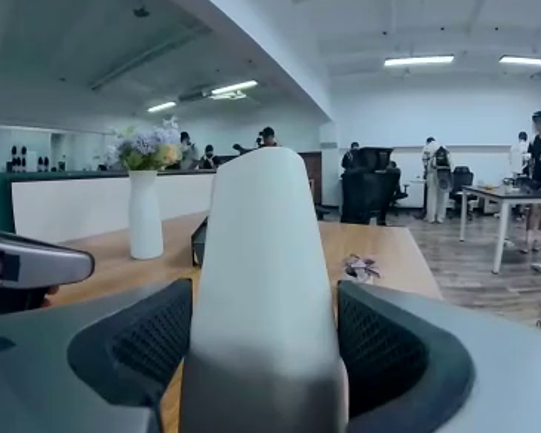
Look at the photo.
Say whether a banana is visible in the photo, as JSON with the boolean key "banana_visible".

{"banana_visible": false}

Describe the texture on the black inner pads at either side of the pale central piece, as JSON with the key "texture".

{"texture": "a grid-like mesh pattern"}

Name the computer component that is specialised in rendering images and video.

The graphics processing unit (GPU)

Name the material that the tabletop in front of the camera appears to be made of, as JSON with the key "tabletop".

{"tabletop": "light brown wood"}

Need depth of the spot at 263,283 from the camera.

0.3 ft

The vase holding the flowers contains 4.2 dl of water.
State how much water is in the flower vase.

The vase contains 4.2 dl of water.

